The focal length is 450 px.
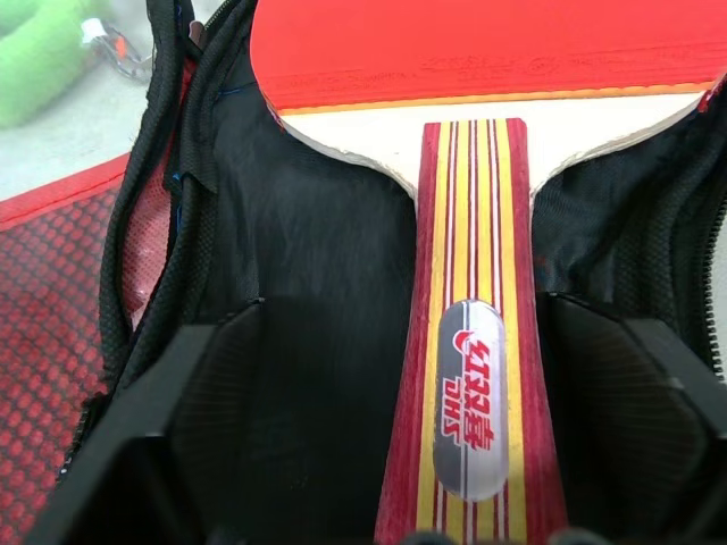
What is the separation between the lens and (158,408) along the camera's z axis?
0.060 m

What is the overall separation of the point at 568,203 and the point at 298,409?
0.084 m

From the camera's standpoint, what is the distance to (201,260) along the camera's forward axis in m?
0.118

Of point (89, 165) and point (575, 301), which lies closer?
point (575, 301)

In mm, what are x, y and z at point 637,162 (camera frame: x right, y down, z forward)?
(74, -30, 118)

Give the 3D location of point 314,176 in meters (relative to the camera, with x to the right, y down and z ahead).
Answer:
(-0.014, -0.028, 0.129)

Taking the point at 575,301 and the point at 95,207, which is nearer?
the point at 575,301

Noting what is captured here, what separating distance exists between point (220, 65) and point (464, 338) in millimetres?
138

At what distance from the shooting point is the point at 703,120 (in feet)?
0.396

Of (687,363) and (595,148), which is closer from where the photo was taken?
(687,363)

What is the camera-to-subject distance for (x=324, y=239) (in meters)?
0.119

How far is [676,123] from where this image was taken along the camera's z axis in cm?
11.9

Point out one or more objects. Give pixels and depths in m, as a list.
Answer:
- striped wooden handle (470,284): 0.091 m

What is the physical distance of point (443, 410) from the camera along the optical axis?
7.8cm

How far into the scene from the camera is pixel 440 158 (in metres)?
0.106

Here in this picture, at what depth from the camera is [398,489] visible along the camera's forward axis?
0.249 ft

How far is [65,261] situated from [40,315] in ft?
0.057

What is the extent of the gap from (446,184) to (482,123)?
0.022m
